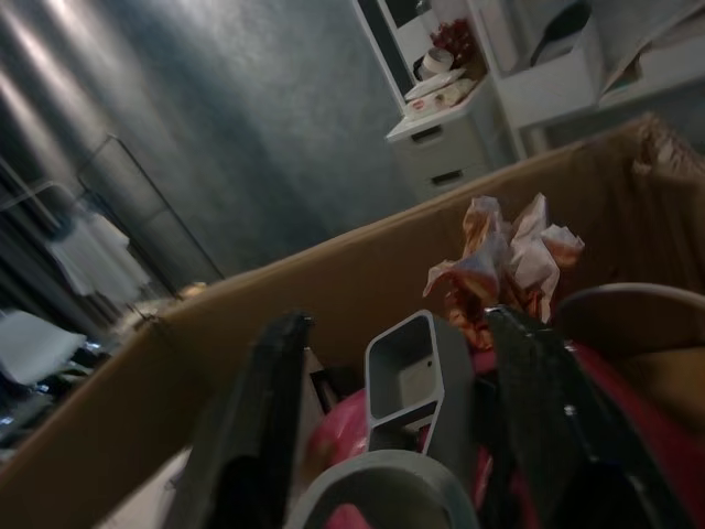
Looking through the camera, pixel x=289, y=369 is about 8cm away.
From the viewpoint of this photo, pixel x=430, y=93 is 178cm away.
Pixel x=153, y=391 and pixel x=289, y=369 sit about 85cm from each other.
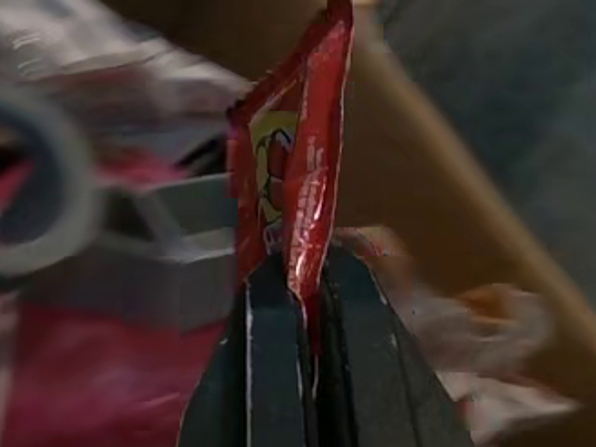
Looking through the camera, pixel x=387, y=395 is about 8cm away.
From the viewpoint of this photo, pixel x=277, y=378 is 8cm away.
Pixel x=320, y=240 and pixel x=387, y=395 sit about 3cm from each other.
